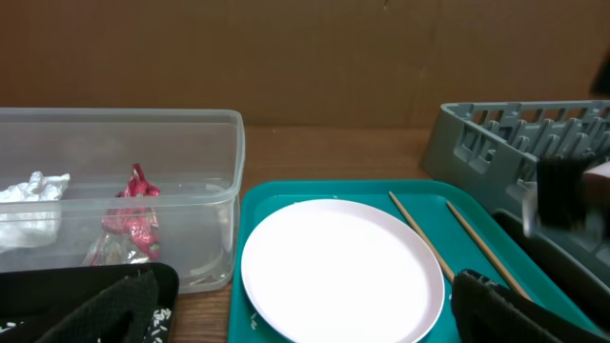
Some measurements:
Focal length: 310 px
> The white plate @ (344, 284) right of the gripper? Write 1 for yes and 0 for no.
1
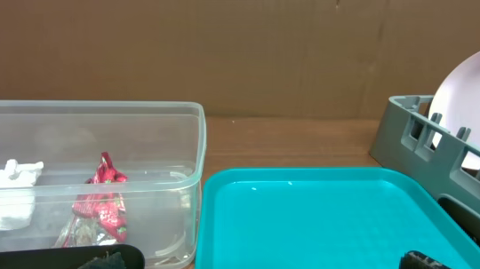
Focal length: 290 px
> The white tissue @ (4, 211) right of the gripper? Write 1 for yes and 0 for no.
0
